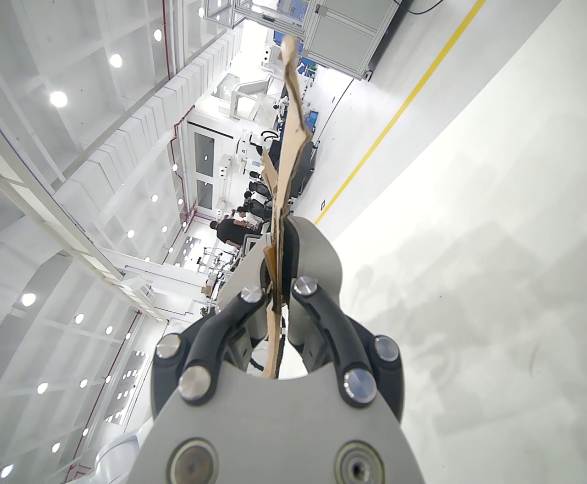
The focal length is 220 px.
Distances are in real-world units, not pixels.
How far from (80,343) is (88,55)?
16.994 feet

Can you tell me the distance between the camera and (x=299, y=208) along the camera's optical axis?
3226 millimetres

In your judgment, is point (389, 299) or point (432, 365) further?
point (389, 299)

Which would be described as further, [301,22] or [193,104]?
[193,104]

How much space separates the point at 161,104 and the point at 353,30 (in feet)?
13.54

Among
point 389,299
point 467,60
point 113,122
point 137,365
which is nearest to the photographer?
point 389,299

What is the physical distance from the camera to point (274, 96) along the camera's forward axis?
194.68 inches

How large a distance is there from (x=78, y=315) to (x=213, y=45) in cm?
682.5

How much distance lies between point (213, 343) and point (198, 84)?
643.7 cm

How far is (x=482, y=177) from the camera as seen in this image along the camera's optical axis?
0.23 meters

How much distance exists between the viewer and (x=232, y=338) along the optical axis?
0.07m

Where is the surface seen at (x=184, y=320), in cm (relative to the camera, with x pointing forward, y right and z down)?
(526.4, -261.6, 221.2)

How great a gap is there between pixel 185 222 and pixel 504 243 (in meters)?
7.03

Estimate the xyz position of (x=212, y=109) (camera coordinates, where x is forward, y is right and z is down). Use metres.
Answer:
(5.520, -2.028, -3.162)

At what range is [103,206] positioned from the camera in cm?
390.3

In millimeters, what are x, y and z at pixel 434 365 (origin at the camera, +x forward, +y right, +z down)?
(220, 154, 145)

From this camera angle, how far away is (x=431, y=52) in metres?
1.39

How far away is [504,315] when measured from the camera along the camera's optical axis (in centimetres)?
17.1

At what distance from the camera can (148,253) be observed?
5.57 m

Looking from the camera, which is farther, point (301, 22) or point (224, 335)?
point (301, 22)

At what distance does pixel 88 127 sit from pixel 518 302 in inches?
219.07

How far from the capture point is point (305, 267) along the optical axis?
0.321 ft

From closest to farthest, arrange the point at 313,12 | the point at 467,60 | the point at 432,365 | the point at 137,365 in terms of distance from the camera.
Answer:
the point at 432,365 < the point at 467,60 < the point at 313,12 < the point at 137,365
